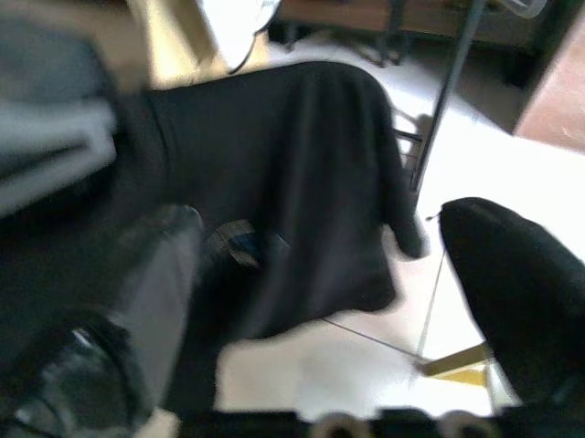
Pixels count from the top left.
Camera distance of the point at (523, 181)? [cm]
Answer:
Approximately 91.2 cm.
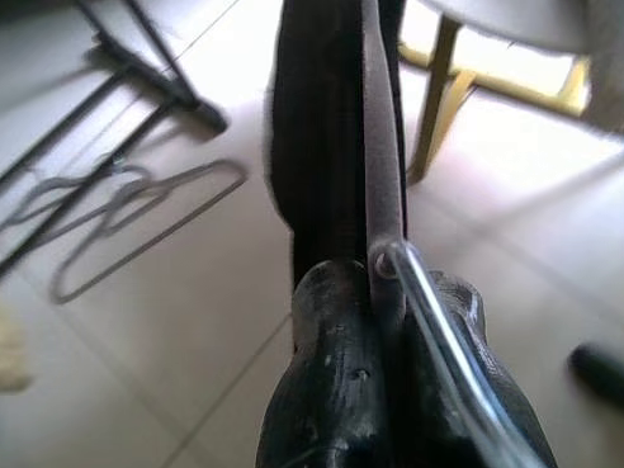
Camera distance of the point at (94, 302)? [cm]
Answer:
Approximately 87.7 cm.
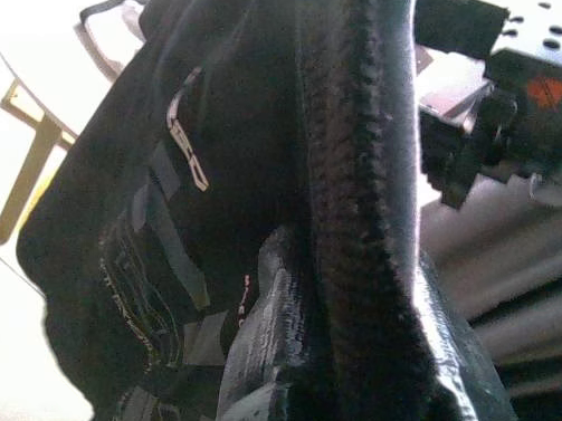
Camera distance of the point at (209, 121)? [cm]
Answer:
Approximately 13.5 cm.
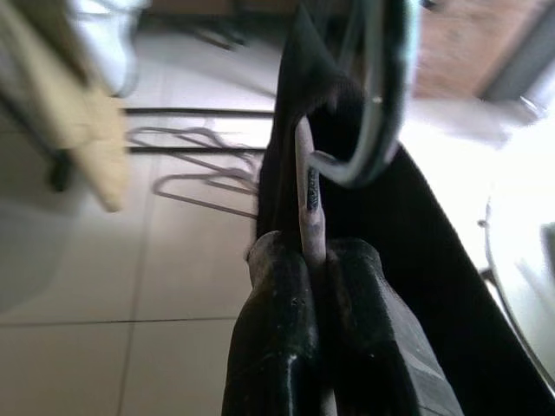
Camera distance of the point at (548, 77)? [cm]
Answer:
Approximately 104.5 cm.
